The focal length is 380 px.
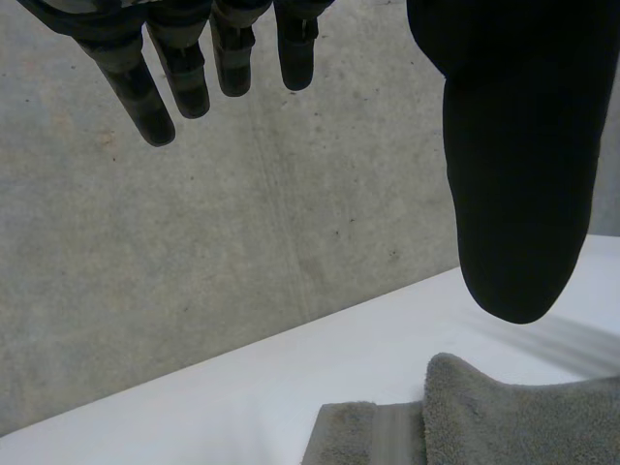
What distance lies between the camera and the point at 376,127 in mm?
752

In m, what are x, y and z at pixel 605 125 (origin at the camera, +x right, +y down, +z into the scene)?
(0.752, -0.282, 0.961)

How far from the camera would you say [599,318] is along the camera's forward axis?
532 mm

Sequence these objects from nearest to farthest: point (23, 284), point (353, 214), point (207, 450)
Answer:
point (207, 450)
point (23, 284)
point (353, 214)

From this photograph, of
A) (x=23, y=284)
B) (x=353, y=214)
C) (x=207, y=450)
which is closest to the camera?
(x=207, y=450)

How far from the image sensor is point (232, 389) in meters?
0.57

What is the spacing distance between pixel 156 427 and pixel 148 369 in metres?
0.15

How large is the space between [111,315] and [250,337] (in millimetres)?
239

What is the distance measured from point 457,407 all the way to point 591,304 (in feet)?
1.17

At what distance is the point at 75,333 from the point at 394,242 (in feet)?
1.97

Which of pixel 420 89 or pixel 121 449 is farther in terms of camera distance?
pixel 420 89

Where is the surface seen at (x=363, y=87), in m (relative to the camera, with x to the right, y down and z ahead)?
(0.103, -0.288, 0.736)

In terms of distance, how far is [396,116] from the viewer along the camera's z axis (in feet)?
2.51

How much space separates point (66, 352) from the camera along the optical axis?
0.61 metres

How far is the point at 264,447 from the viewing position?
17.43 inches

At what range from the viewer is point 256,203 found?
0.69m

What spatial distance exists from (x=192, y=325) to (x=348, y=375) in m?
0.30

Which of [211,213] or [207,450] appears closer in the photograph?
[207,450]

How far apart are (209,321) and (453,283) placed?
0.48 metres

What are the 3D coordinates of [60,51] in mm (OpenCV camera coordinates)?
(-379, -279, 571)

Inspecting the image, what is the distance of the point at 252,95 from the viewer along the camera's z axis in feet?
2.19

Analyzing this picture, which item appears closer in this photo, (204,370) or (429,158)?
(204,370)

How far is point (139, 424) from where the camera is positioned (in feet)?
1.77
